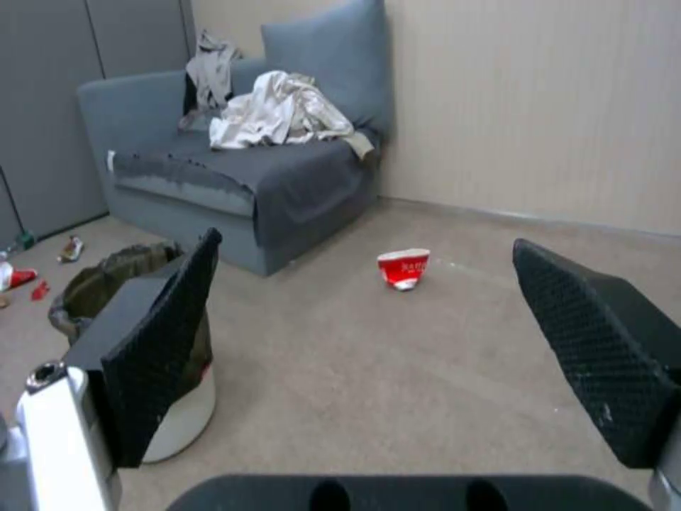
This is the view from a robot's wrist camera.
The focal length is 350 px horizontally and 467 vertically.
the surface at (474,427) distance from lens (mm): 641
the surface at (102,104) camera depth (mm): 1751
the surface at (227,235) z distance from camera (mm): 1250
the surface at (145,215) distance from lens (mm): 1661
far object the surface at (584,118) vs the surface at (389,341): surface at (584,118)
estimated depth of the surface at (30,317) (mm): 1153
